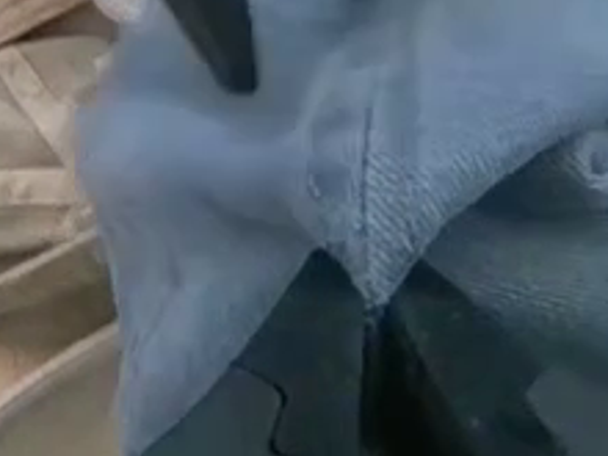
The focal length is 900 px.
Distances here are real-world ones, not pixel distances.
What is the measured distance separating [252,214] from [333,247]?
0.017 m

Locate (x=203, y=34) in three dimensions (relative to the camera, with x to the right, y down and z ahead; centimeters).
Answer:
(-1.4, -2.8, 12.6)

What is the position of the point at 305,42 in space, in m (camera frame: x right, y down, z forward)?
(0.000, -0.025, 0.121)

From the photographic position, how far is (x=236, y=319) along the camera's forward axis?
0.112 m

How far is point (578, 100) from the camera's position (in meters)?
0.106

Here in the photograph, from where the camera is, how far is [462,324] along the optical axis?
85mm

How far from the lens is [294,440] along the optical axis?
6.5 centimetres

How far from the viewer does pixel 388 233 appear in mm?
93

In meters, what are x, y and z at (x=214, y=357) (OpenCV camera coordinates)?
(-0.011, 0.016, 0.114)

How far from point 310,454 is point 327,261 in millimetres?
41

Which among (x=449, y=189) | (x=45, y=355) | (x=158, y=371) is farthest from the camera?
(x=45, y=355)

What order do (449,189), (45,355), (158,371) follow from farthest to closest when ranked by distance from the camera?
(45,355), (158,371), (449,189)

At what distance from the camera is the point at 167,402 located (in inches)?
4.71

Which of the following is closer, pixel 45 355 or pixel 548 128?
pixel 548 128

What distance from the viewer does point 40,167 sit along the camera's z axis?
0.349m

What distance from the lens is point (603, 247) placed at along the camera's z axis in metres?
0.112

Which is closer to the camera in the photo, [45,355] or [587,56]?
[587,56]

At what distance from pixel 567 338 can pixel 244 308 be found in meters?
0.040

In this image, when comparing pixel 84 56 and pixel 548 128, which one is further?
pixel 84 56

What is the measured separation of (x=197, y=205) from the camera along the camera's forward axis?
11.7cm

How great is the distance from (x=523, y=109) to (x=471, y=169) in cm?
1.1
